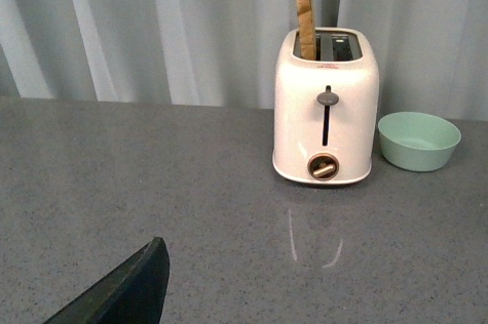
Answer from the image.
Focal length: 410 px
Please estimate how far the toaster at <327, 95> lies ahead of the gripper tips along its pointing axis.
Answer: Depth-wise, along the approach, the toaster at <327, 95> lies in front of the fingers by 36.3 centimetres.
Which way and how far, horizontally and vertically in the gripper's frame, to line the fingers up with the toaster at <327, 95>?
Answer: Aligning the claw with the toaster at <327, 95> in the end effector's frame takes 3.2 centimetres right and 9.0 centimetres down.
